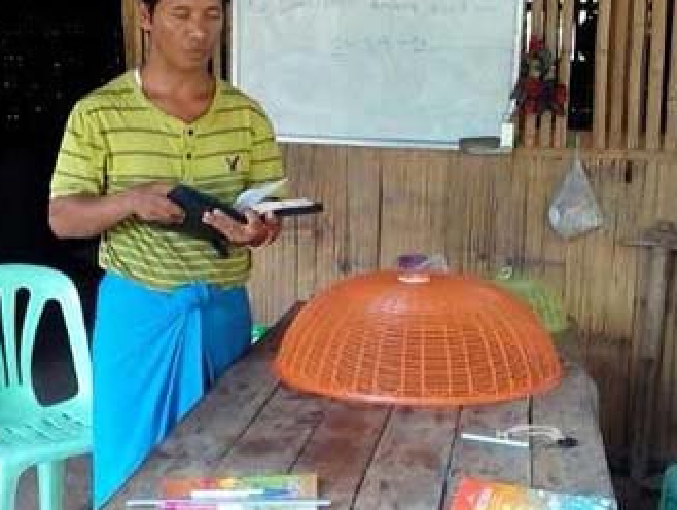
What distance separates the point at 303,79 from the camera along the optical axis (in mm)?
4217

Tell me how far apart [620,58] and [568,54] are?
0.18 m

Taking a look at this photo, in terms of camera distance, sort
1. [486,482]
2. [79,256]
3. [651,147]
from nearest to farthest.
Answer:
[486,482]
[651,147]
[79,256]

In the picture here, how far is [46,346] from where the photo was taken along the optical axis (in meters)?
6.31

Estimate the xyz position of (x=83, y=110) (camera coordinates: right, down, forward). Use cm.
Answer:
(-56, -32, 260)

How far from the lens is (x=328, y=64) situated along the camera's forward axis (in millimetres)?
4198

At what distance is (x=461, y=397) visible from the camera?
2386 millimetres

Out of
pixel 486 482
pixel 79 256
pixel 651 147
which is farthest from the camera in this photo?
pixel 79 256

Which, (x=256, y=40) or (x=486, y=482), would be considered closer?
(x=486, y=482)

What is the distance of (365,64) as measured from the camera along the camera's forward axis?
4176mm

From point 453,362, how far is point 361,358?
0.64 ft

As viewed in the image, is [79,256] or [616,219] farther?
[79,256]

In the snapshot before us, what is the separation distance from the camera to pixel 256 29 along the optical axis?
4219 millimetres

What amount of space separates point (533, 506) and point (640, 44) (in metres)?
2.58

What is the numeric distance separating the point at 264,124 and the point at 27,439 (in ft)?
3.70

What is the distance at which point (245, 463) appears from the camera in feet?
6.78

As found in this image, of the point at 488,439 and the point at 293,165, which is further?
the point at 293,165

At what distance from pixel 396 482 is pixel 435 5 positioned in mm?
2481

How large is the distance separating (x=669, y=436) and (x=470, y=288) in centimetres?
211

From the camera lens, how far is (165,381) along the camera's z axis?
2.61 meters

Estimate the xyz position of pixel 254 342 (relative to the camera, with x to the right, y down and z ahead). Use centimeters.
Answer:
(-22, 23, 303)

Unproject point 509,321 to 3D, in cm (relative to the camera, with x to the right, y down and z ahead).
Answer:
(36, 14, 246)

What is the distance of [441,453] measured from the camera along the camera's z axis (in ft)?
6.96
